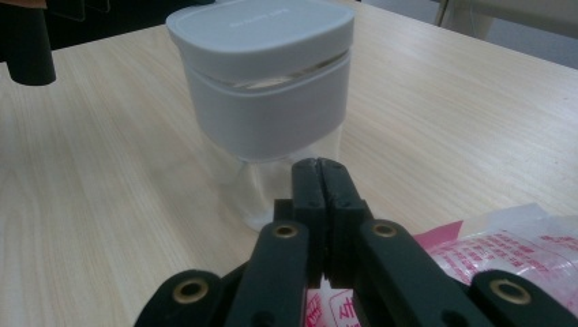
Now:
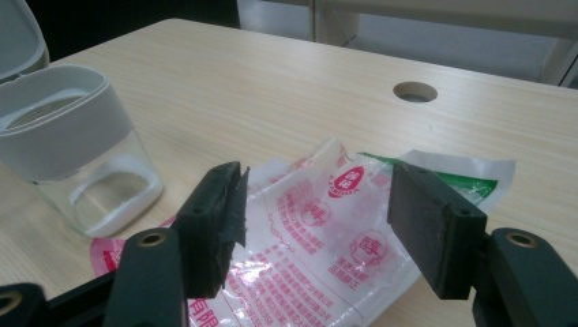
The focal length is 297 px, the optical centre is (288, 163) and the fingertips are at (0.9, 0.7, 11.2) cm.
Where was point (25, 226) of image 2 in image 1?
[179, 189]
